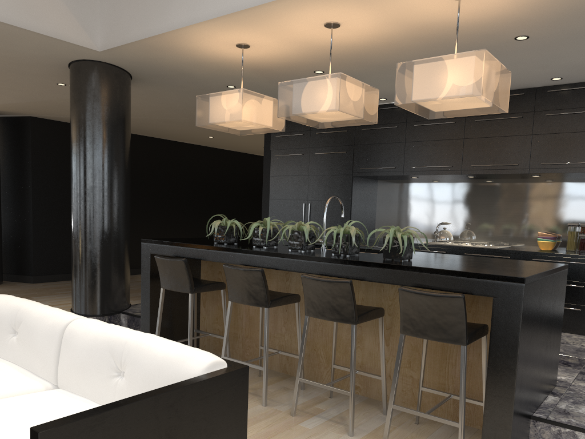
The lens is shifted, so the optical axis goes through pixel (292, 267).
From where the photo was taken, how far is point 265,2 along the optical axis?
3395mm

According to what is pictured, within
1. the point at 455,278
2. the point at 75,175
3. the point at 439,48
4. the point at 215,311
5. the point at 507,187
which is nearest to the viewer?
the point at 455,278

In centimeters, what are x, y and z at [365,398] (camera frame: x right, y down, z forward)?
(54, 97, 373)

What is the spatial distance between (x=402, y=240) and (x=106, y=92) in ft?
11.5

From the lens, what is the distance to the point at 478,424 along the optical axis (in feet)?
10.7

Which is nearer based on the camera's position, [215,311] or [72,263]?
[215,311]

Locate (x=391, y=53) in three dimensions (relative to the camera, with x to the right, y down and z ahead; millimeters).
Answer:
(848, -1843, 4338)

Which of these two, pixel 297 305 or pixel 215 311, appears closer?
pixel 297 305

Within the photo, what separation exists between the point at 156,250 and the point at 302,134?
3.50 meters

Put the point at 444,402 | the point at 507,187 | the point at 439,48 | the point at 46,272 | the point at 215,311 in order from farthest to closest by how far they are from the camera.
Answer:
the point at 46,272 > the point at 507,187 > the point at 215,311 > the point at 439,48 > the point at 444,402

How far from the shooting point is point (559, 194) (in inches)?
227

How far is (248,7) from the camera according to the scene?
3.49 m

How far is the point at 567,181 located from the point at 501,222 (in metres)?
0.83

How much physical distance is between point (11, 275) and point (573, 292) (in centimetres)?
833

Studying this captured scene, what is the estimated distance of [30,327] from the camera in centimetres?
256

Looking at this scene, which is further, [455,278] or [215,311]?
[215,311]

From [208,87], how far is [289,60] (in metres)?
1.50

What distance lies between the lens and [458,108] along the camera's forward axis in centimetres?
336

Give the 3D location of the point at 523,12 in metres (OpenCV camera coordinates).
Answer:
(1.55, -1.71, 3.38)

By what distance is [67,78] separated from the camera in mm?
5641

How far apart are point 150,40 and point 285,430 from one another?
3.34 m

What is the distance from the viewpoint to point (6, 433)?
1.82 metres

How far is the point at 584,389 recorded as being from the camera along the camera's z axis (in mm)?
3440
